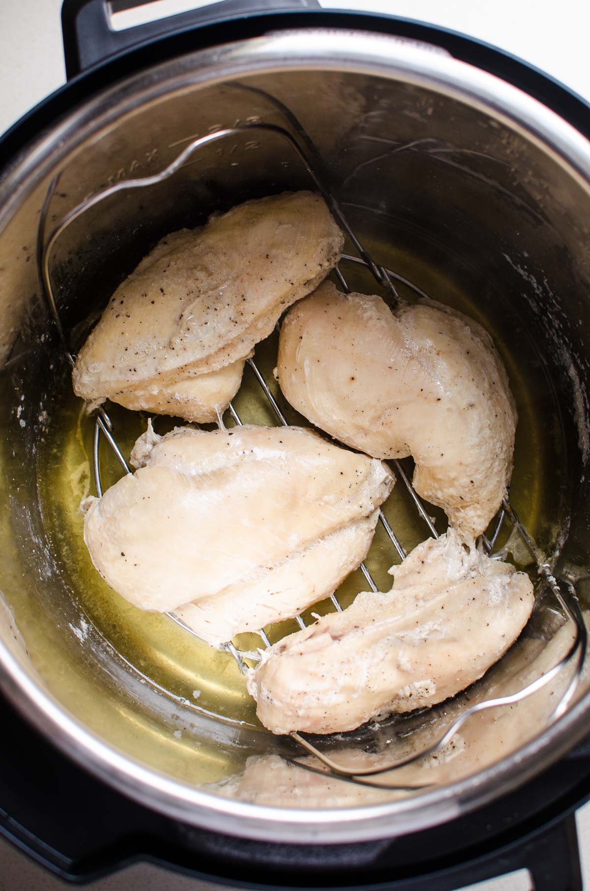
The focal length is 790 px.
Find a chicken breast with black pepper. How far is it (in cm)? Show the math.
Location: (236, 524)
Endpoints: (89, 548), (383, 500)
Size in the image = √((383 − 89)² + (548 − 500)²) = 298 px
Real size ≈ 13.0 cm
Depth = focal length × real size / size in the image = 790 × 13.0 / 298 = 34.5 cm
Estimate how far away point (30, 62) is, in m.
0.379
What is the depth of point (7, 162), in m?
0.277
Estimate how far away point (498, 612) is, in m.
0.339
